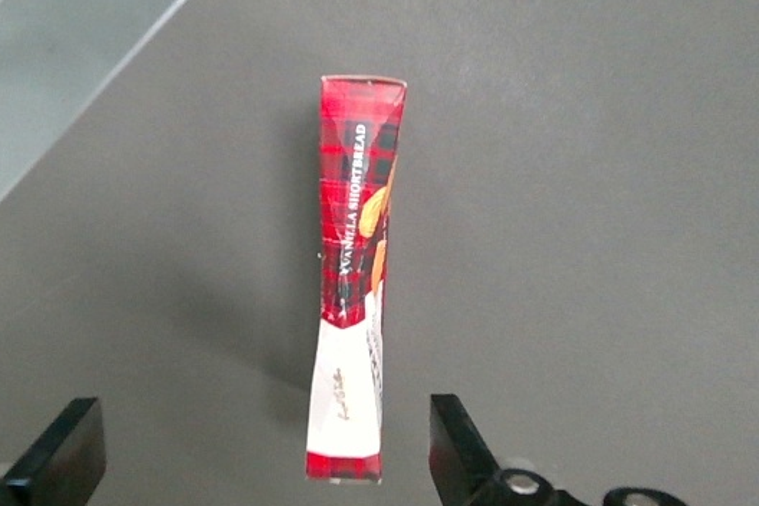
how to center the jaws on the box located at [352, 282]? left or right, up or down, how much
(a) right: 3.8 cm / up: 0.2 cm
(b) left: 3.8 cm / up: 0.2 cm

a

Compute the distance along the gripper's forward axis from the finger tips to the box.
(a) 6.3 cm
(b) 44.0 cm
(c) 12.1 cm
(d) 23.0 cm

c

